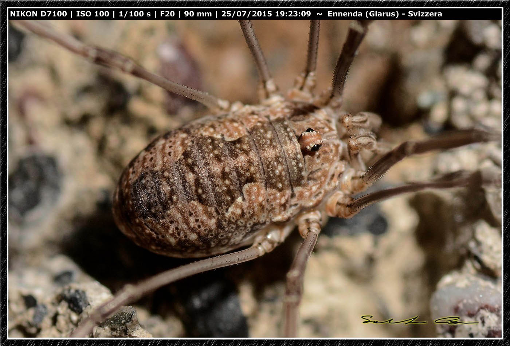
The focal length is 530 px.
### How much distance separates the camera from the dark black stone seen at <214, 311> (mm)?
16 millimeters

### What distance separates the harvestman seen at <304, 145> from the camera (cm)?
1.5 centimeters

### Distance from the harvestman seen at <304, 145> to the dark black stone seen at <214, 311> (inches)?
0.2 inches

